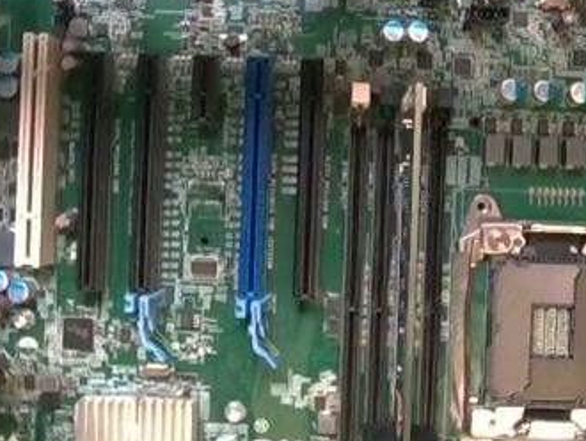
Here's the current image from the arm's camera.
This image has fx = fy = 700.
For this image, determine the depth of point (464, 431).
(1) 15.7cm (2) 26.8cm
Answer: (2) 26.8cm
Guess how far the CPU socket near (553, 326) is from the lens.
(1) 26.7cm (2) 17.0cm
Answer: (1) 26.7cm
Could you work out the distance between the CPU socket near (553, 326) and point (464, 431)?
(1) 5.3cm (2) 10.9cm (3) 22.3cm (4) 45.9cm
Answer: (1) 5.3cm
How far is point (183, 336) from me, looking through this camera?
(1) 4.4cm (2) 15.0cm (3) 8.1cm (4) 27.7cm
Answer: (4) 27.7cm
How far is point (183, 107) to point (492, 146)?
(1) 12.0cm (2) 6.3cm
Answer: (1) 12.0cm
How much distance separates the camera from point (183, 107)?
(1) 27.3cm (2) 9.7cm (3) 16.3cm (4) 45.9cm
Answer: (1) 27.3cm
